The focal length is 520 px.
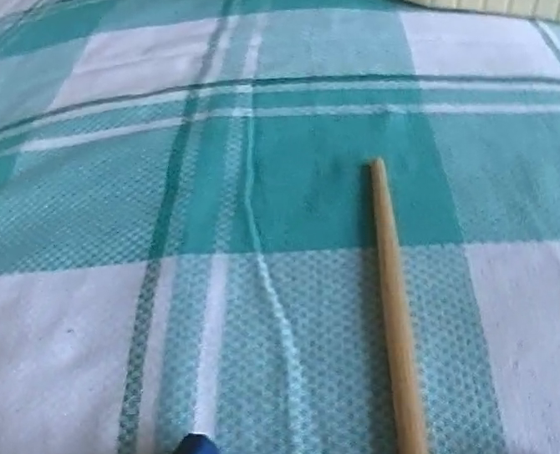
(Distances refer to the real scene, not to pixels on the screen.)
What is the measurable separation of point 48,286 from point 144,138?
75 mm

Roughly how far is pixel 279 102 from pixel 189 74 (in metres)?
0.054

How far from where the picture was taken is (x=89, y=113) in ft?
0.753

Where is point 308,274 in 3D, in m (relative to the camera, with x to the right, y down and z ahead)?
(0.008, 0.014, 0.153)

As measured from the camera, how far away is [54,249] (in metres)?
0.173

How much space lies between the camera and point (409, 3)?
27.8 cm

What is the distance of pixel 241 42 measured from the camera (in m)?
0.257

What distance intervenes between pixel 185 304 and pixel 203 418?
0.120 ft

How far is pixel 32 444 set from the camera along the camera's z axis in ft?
0.412

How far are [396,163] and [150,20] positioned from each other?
0.194m

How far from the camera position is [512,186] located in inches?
6.70

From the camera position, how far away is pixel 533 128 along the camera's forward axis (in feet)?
0.628

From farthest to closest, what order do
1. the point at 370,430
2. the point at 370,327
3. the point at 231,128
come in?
the point at 231,128 > the point at 370,327 > the point at 370,430

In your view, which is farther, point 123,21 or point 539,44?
point 123,21

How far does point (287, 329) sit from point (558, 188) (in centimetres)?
11.0

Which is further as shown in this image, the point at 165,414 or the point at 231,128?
the point at 231,128

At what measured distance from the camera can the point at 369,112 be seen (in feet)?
0.671

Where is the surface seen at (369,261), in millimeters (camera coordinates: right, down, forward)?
(27, 10, 154)

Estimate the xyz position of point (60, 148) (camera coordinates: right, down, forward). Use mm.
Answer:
(-98, -37, 214)

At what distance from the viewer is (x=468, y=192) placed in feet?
0.558

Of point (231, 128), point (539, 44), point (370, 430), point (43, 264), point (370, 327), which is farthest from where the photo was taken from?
point (539, 44)

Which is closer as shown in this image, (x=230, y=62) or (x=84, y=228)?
(x=84, y=228)

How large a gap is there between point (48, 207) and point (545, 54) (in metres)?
0.242
